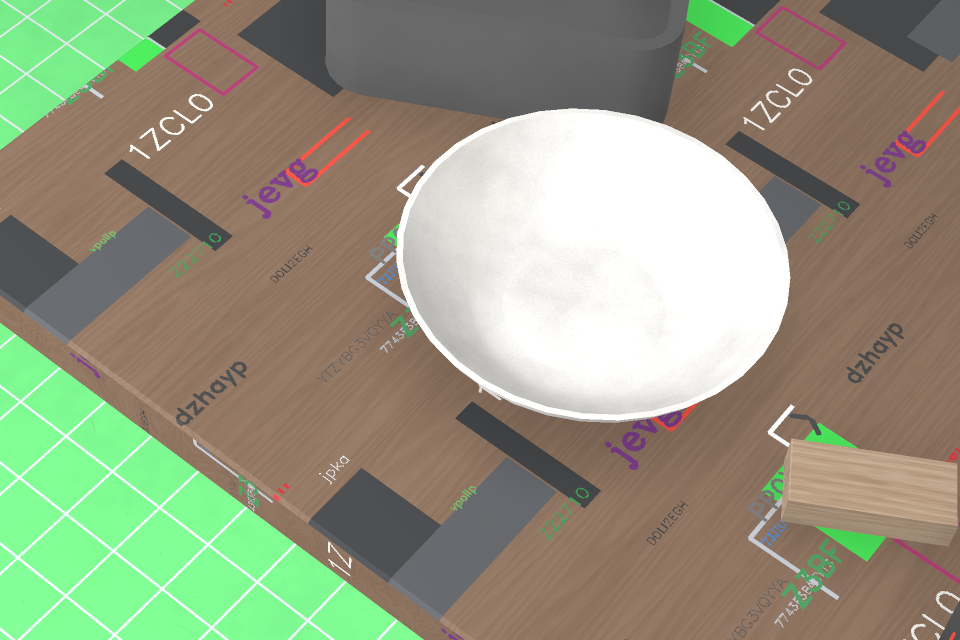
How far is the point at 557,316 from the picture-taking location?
96.8 centimetres

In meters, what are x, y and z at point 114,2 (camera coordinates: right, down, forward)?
(-0.392, -0.341, 2.179)

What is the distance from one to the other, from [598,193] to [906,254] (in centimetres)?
15.7

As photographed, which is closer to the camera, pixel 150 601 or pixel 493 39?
pixel 493 39

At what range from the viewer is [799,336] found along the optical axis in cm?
97.5

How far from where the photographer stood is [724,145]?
3.429 feet

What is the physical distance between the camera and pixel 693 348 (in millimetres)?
956

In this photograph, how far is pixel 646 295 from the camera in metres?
0.979

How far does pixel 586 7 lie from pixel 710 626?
0.372 meters

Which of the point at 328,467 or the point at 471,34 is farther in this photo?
the point at 471,34

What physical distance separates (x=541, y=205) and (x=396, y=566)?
0.688 feet

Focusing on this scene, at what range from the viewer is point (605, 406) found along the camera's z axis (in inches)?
36.48

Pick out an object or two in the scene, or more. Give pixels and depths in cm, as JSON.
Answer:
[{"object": "block", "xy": [870, 492], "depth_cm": 90.2}]

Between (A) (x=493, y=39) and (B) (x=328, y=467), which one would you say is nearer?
(B) (x=328, y=467)

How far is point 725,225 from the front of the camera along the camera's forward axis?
38.55 inches

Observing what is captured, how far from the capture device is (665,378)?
94.5 centimetres

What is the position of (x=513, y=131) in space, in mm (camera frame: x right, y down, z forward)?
(16, -92, 987)

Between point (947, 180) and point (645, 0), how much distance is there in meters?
0.191
